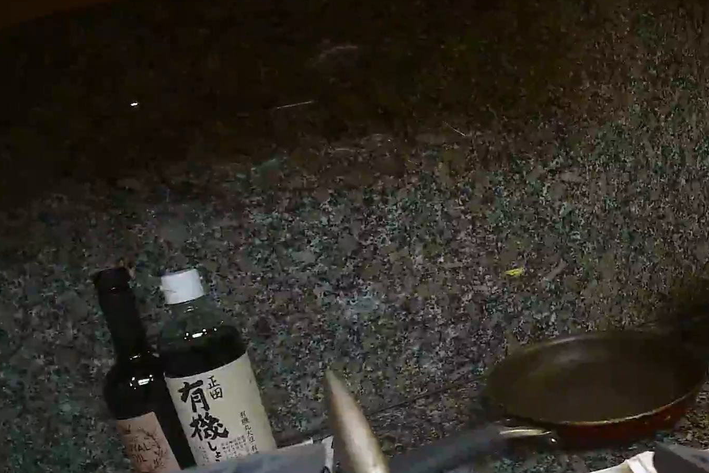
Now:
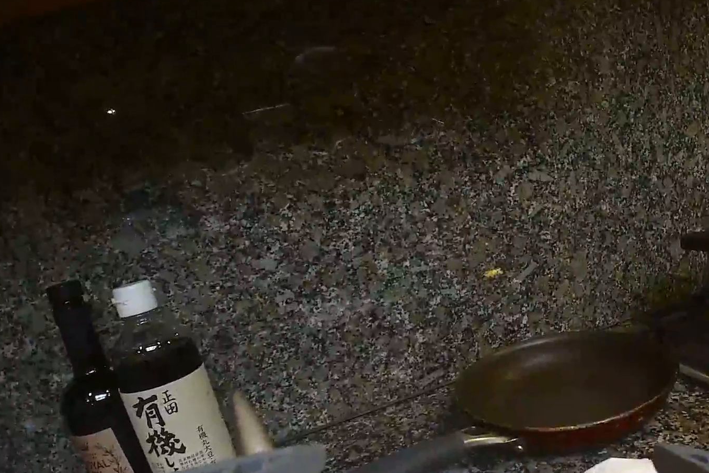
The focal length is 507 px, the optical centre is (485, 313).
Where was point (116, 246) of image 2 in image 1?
[161, 235]
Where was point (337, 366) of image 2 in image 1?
[371, 358]
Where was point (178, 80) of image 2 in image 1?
[225, 75]
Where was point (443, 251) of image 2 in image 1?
[476, 249]
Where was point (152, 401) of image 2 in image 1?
[197, 386]
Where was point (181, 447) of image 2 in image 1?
[224, 431]
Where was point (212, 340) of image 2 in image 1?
[251, 330]
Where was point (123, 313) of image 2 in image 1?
[170, 300]
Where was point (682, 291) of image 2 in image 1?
[707, 294]
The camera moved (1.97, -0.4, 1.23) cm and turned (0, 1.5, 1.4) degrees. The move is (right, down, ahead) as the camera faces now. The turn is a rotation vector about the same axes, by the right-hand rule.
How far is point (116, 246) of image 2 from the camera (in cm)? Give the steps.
Same point in image 1: (161, 235)
Lens distortion: too large to triangulate
Estimated depth ≈ 42.5 cm
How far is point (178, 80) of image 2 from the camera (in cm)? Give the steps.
Same point in image 1: (225, 75)
Lens distortion: too large to triangulate
Estimated depth ≈ 42.3 cm
